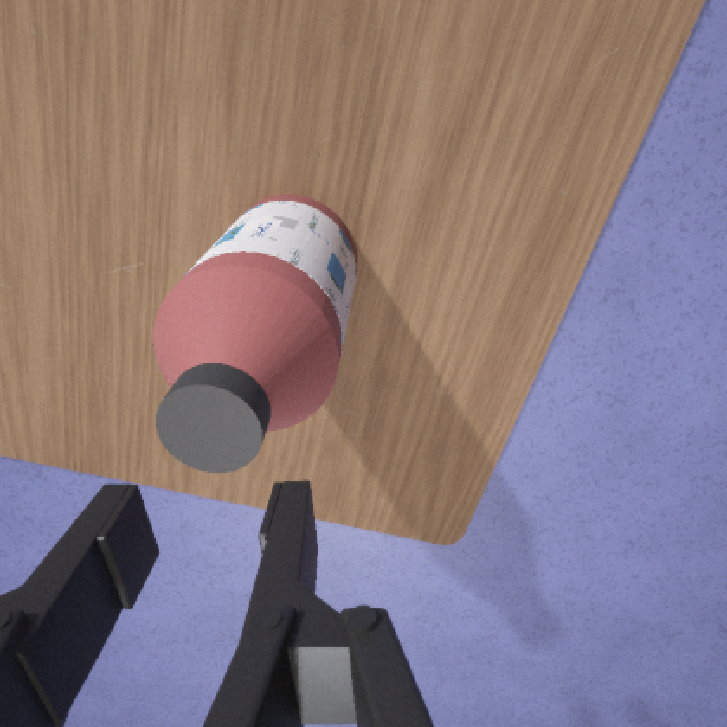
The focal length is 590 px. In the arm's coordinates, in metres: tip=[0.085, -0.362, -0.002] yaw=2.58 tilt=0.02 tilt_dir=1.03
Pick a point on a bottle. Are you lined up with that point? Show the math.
Bottle: pixel (255, 333)
Where the gripper would land: (250, 428)
Offset right in the picture ≈ -0.002 m
Offset up in the picture ≈ 0.016 m
Picture right, in the arm's axes = (cos(yaw), sin(yaw)) = (cos(2.58), sin(2.58)) = (-0.846, 0.533)
Picture up, in the arm's axes = (-sin(yaw), cos(yaw)) = (-0.533, -0.846)
Move = offset right * picture right + offset up * picture up = -0.002 * (-0.846, 0.533) + 0.016 * (-0.533, -0.846) = (-0.007, -0.015) m
Target = tip + move = (0.085, -0.362) + (-0.007, -0.015) = (0.078, -0.377) m
Length of the move = sqrt((-0.007)^2 + (-0.015)^2) = 0.017 m
Lined up (within 0.02 m)? 0.017 < 0.02, so yes
